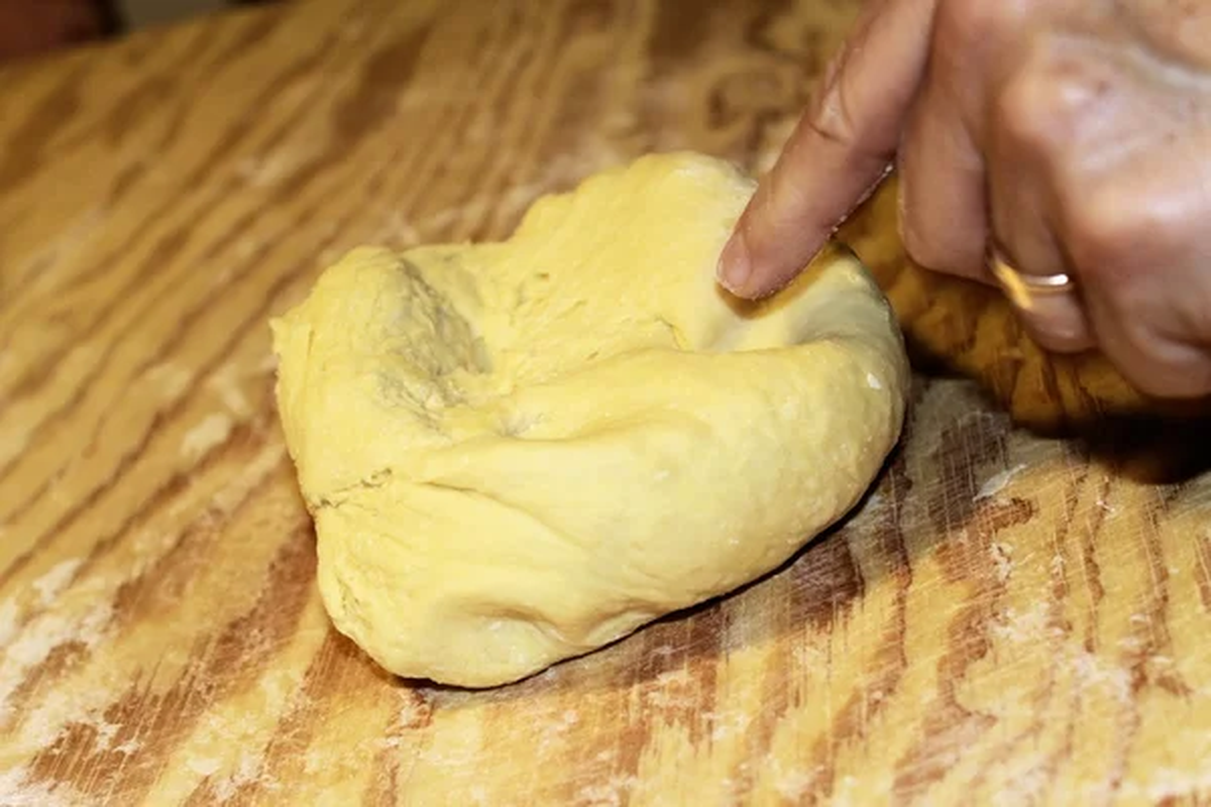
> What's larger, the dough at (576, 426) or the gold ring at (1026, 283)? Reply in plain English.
Probably the dough.
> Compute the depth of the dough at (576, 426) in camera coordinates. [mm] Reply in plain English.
About 488mm.
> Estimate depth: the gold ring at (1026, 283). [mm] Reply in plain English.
Maybe 458mm.
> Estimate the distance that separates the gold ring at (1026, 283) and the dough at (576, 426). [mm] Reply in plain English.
Best guess: 108mm.
